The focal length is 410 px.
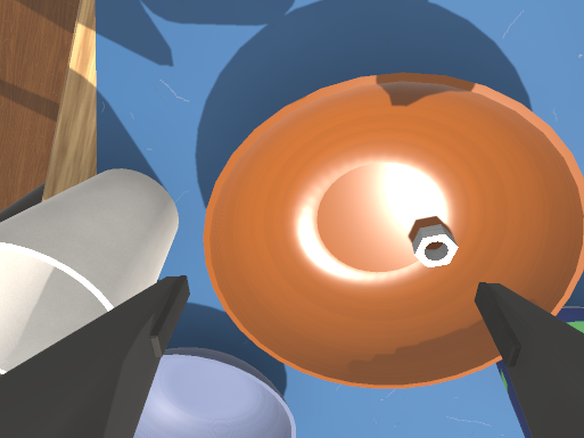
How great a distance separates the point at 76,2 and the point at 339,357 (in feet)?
3.839

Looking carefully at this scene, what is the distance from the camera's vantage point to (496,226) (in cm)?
20.1

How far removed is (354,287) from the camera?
0.239 metres

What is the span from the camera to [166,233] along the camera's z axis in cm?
21.1

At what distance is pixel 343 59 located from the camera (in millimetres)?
182

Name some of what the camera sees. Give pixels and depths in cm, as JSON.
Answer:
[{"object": "nut", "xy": [438, 253], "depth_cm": 21.7}, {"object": "bowl", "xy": [361, 213], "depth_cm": 21.5}, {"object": "cup", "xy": [71, 234], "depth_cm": 15.5}]

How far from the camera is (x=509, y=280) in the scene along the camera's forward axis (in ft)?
0.669

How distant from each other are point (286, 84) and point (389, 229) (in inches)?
3.64

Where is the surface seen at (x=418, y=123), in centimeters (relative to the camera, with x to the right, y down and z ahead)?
(5.7, -4.3, 18.0)

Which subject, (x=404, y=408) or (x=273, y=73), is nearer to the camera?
(x=273, y=73)

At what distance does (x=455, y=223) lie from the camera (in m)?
0.211

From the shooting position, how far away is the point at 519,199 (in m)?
0.186

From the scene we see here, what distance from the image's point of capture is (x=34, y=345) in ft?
0.618

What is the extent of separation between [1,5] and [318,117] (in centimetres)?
127.2

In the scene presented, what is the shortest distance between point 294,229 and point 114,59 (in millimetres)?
120

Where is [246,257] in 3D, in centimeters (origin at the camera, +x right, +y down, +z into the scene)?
(-2.4, 2.0, 21.3)
